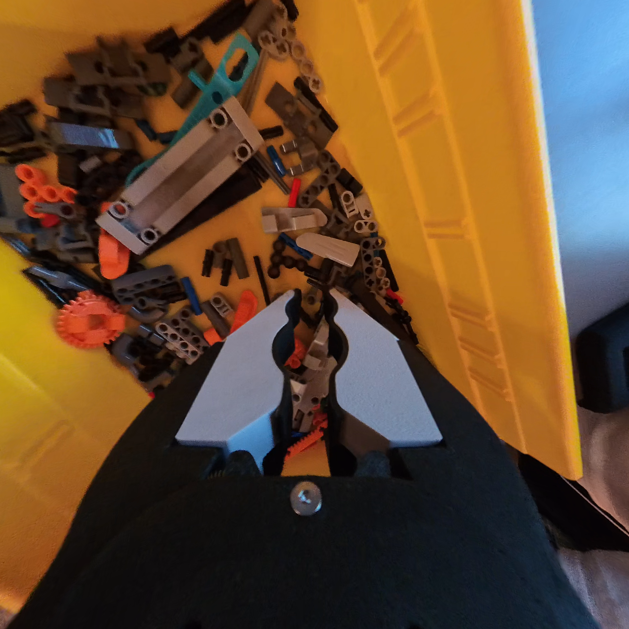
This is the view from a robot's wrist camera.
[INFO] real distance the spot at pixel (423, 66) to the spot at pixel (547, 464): 19.4cm
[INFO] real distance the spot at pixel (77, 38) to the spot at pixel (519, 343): 22.4cm
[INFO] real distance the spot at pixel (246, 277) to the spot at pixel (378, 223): 9.0cm
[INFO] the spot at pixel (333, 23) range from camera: 11.3cm
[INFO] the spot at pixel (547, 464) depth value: 14.2cm
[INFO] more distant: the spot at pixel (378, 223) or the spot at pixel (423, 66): the spot at pixel (378, 223)
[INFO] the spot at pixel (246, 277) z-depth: 16.7cm
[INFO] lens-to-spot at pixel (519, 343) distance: 11.5cm
